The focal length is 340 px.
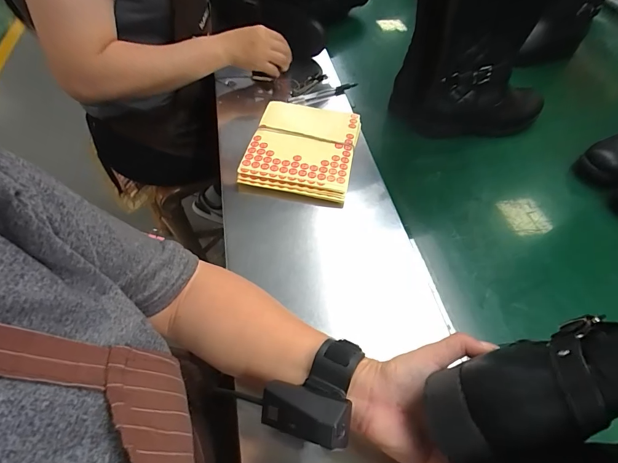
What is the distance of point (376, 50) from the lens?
846mm

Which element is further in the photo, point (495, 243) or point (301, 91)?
point (301, 91)

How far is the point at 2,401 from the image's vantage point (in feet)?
0.50

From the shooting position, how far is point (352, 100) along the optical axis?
69.9 cm

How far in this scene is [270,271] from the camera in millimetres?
421

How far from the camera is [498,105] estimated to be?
1.953ft

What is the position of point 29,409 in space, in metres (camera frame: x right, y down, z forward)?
(-0.131, 0.084, 0.160)

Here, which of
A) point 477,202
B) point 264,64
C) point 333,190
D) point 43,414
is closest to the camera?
point 43,414

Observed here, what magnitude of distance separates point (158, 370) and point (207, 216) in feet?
3.26

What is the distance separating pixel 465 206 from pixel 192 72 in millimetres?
501

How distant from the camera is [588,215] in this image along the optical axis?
21.15 inches

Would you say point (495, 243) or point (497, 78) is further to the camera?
point (497, 78)

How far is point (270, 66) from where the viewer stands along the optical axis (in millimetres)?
618

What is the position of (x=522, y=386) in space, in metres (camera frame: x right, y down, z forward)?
(0.132, 0.096, 0.211)

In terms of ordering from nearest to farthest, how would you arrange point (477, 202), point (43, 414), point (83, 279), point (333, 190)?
point (43, 414) < point (83, 279) < point (333, 190) < point (477, 202)

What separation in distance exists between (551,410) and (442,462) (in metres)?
0.11

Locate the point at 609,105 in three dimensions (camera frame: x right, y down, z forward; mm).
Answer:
(1176, -495, 1334)

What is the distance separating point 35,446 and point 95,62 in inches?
19.91

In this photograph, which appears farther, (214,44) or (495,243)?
(214,44)

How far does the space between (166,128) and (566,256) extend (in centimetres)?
73.4

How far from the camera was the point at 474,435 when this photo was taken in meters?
0.22

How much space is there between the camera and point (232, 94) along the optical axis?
2.131 feet

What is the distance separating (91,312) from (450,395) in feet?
0.81
